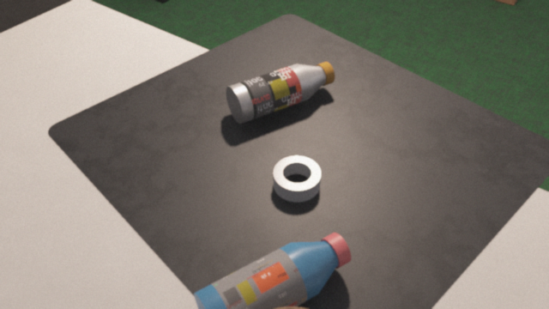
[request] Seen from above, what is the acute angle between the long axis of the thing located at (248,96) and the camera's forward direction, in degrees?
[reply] 61 degrees
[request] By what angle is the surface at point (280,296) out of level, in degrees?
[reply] 52 degrees
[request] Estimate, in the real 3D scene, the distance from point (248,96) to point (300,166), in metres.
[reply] 0.112 metres
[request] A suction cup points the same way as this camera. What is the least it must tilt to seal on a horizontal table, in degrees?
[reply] 46 degrees
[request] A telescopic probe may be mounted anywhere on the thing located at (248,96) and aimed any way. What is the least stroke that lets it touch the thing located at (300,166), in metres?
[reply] 0.084 metres
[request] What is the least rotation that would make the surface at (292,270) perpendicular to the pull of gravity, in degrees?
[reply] 21 degrees
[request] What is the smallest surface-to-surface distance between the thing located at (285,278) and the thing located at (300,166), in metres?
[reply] 0.069 metres
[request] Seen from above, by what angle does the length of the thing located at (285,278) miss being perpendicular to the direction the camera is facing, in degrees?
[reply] 32 degrees
